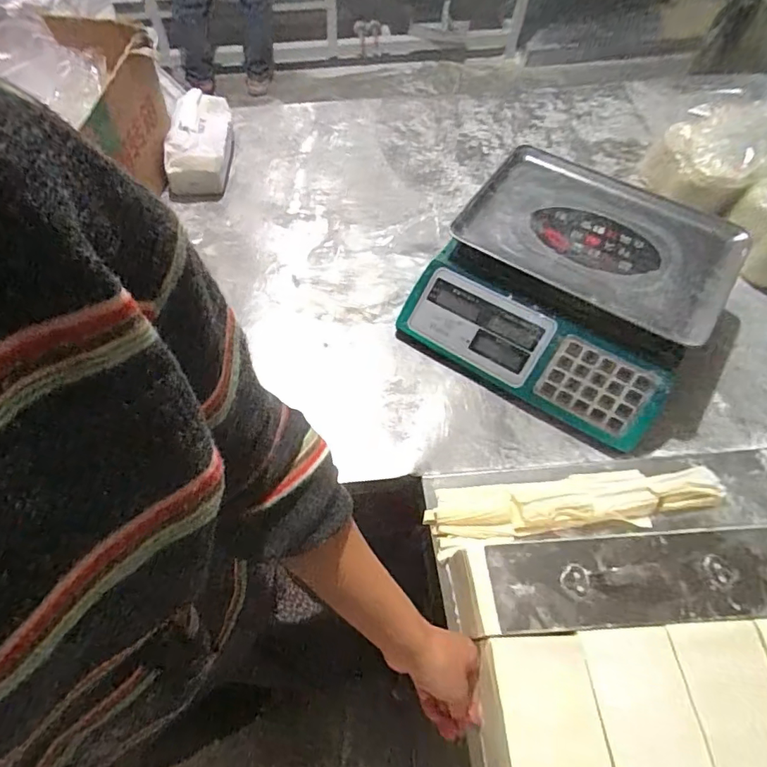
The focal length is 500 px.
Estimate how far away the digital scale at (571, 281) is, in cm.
70.0
